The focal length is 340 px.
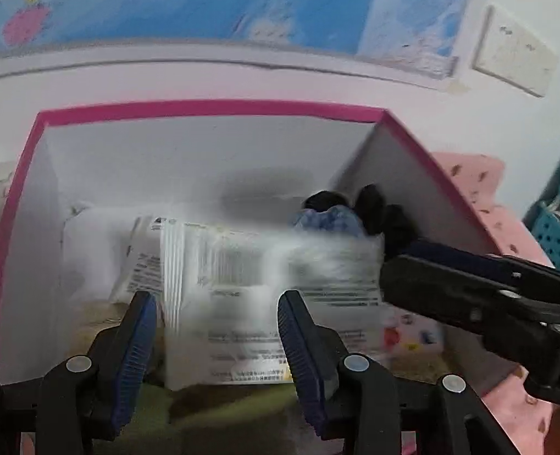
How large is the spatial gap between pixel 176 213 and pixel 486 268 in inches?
9.51

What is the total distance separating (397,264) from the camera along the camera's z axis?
115mm

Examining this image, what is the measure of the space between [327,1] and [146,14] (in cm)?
14.2

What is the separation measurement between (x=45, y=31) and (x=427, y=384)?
11.10 inches

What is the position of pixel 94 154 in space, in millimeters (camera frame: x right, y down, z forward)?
(-139, -55, 223)

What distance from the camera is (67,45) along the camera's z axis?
0.591 feet

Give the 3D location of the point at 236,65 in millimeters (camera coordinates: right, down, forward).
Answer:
(-31, -129, 246)

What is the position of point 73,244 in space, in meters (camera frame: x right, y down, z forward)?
(-0.164, 0.016, 0.235)

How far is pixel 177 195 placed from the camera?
0.285 meters

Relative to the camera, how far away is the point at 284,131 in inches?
10.74

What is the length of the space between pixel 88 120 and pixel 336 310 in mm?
201

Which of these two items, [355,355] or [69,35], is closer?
[355,355]

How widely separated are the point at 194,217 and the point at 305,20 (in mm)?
194

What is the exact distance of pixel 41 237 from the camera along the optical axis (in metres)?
0.180

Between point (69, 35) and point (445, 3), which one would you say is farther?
point (445, 3)

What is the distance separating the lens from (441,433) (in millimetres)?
61

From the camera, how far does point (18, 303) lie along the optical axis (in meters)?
0.127

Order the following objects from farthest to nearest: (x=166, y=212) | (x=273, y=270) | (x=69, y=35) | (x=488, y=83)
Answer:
(x=488, y=83) → (x=166, y=212) → (x=69, y=35) → (x=273, y=270)

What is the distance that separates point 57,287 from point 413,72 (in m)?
0.385

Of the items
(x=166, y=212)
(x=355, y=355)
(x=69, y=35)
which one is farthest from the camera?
(x=166, y=212)

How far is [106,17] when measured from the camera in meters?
0.178

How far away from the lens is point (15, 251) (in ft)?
0.432

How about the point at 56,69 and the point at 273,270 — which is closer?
the point at 273,270
